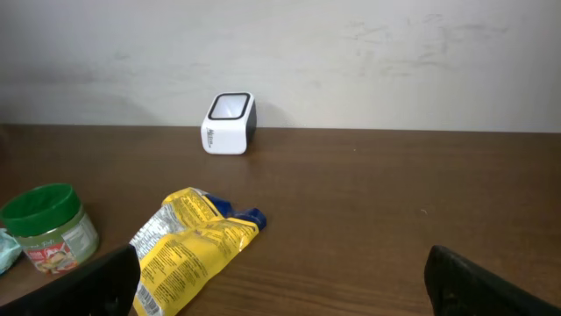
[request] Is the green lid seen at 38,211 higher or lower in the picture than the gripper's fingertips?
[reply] higher
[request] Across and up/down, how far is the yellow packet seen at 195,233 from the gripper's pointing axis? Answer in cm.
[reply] 9.6 cm to the left, 14.7 cm down
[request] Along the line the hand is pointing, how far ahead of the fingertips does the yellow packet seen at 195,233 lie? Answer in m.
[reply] 0.190 m
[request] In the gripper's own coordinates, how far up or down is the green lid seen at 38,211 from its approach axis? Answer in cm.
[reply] 10.7 cm down
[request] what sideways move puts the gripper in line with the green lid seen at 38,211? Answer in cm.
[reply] 25.8 cm to the left
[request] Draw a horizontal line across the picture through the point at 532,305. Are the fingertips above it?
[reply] yes
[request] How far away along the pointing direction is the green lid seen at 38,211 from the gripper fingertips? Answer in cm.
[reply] 17.6 cm
